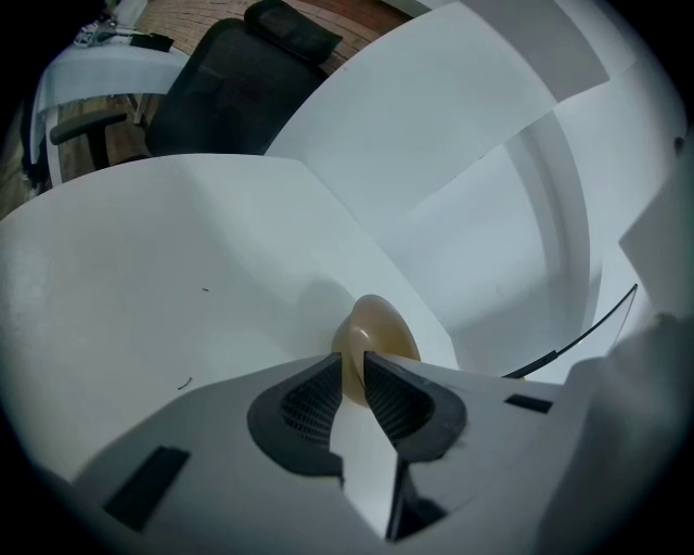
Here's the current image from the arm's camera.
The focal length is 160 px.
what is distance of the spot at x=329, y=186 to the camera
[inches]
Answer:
The spot at x=329, y=186 has a depth from the camera of 15in.
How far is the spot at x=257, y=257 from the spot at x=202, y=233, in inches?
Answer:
The spot at x=202, y=233 lies at a distance from the spot at x=257, y=257 of about 2in.
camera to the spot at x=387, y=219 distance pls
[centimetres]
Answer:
The z-distance from the camera to the spot at x=387, y=219 is 40cm.
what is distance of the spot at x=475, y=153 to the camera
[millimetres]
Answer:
The spot at x=475, y=153 appears at a camera distance of 272mm.
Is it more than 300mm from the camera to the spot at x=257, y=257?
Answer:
no
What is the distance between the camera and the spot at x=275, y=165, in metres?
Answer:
Relative to the camera, the spot at x=275, y=165 sits at a depth of 0.26m.
